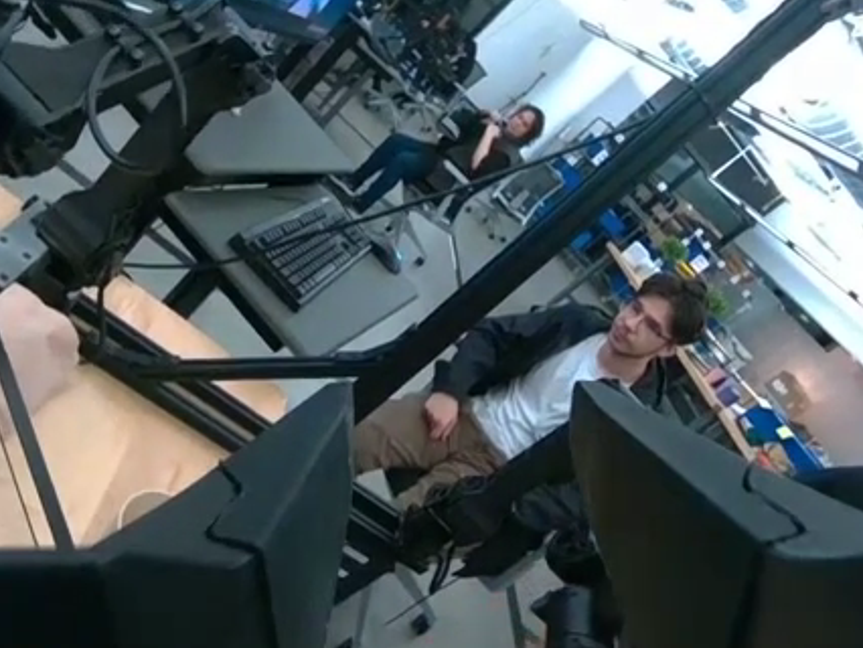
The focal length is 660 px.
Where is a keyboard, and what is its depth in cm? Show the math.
Position in the image: (304, 264)
Edges: (280, 216), (332, 281)
Size in the image = √((332 − 280)² + (281 − 216)²) = 83 px
True size ≈ 14.8 cm
Depth = focal length × true size ÷ size in the image = 660 × 14.8 ÷ 83 = 117.7 cm
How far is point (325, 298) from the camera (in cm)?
115.6
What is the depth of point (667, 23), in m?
4.721
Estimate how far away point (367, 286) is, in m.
1.328
